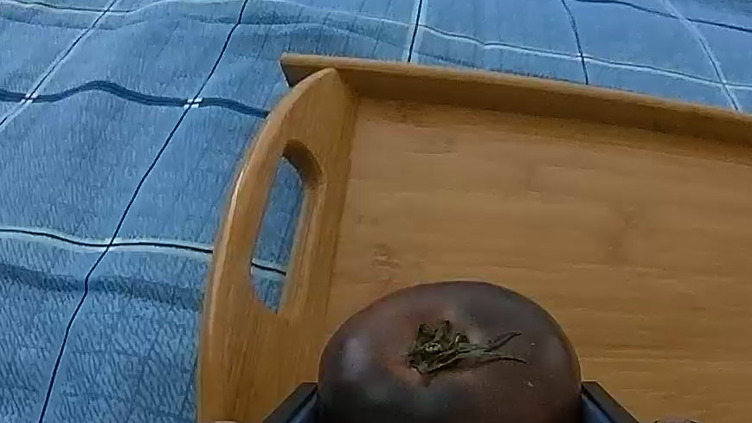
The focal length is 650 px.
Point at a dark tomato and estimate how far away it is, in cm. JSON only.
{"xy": [448, 403], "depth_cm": 12.3}
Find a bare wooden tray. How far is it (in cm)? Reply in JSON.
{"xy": [630, 230], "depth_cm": 27.9}
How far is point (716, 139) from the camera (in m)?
0.344
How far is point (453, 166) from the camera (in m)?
0.294
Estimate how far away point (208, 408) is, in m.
0.162
